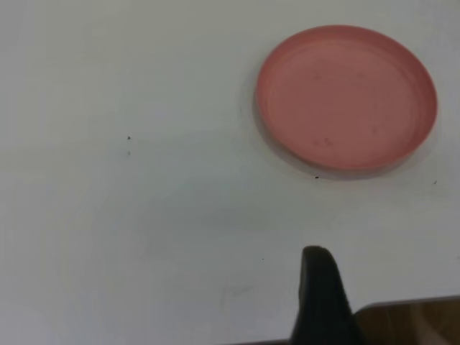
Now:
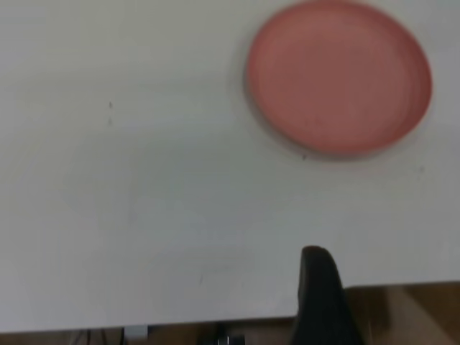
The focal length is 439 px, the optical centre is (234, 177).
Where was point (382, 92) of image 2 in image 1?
[389, 110]
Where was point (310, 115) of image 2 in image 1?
[320, 136]
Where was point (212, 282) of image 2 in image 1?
[234, 304]
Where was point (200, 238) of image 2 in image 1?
[220, 261]
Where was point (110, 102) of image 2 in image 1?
[127, 137]
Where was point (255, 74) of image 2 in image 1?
[264, 102]
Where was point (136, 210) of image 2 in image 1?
[155, 236]
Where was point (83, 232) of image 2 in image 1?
[105, 261]
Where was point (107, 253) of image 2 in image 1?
[129, 280]
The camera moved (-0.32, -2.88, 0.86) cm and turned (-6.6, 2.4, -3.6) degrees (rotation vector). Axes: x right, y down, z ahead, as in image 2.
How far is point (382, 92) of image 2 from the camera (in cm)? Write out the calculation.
Match in image 1: (389, 110)
Lens distortion: small
Corrected for the turn = (389, 110) rotated by (6.6, -2.4, 3.6) degrees = (377, 68)
Shift in y = 68 - 92 = -24 px
Pixels from centre = 68 - 177 = -109 px
Depth = (focal length × move down - pixels from centre × move ahead) / shift = (439 × (-2.88) - (-109) × 0.86) / (-24) = (-1264.32 - (-93.74)) / (-24) = -1170.58 / (-24) = 48.8 cm
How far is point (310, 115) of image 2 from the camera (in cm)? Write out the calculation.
Match in image 1: (320, 136)
Lens distortion: small
Corrected for the turn = (320, 136) rotated by (6.6, -2.4, 3.6) degrees = (306, 90)
Shift in y = 90 - 115 = -25 px
Pixels from centre = 90 - 177 = -87 px
Depth = (focal length × move down - pixels from centre × move ahead) / shift = (439 × (-2.88) - (-87) × 0.86) / (-25) = (-1264.32 - (-74.82)) / (-25) = -1189.5 / (-25) = 47.6 cm
